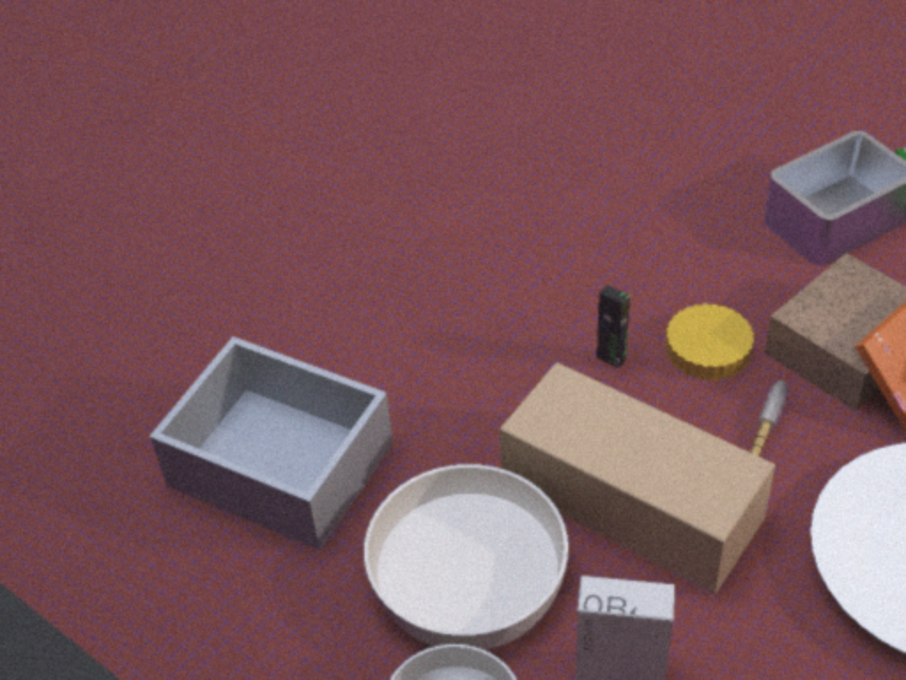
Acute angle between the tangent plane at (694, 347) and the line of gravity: 90 deg
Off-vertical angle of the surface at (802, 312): 90 deg
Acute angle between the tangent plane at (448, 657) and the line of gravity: 2 deg
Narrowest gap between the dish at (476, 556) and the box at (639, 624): 2 cm
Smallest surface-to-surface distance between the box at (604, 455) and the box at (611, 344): 6 cm
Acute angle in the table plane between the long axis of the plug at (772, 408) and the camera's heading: 28 deg
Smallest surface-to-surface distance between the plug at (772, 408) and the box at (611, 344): 9 cm
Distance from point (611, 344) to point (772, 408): 11 cm
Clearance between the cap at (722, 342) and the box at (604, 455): 8 cm
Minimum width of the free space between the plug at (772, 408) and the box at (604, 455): 3 cm
